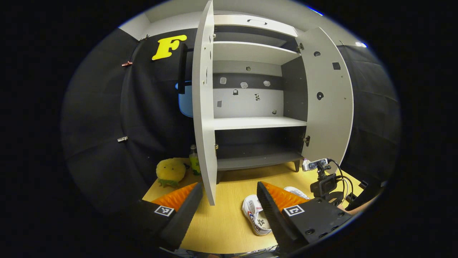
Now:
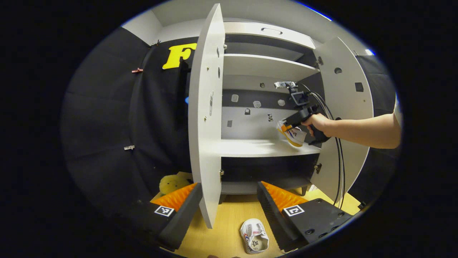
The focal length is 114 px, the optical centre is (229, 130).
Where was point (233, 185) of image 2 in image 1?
[228, 161]
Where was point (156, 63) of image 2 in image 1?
[145, 55]
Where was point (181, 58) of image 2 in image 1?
[170, 49]
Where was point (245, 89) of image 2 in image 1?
[233, 72]
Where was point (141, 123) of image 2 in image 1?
[133, 114]
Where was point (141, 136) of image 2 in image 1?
[134, 127]
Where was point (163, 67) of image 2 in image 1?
[152, 58]
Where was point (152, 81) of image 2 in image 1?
[142, 73]
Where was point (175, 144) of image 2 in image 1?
[168, 130]
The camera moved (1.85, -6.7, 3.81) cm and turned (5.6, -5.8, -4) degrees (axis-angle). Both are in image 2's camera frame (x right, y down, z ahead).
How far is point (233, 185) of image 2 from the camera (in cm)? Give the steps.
Match in image 1: (228, 161)
Lens distortion: too large to triangulate
Depth ≈ 47.0 cm
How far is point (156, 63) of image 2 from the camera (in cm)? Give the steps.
Match in image 1: (145, 55)
Lens distortion: too large to triangulate
Depth ≈ 67.6 cm
